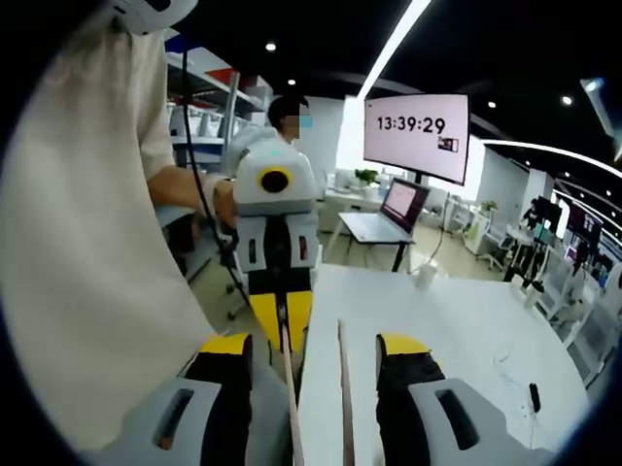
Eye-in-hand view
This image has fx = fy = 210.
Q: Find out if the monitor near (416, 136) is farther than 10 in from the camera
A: Yes
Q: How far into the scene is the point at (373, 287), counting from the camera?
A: Around 26.9 in
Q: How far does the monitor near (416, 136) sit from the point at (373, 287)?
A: Around 25.0 in
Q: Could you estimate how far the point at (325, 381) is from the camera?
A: Around 13.9 in
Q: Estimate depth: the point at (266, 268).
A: Around 6.7 in
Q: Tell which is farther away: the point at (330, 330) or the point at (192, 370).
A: The point at (330, 330)
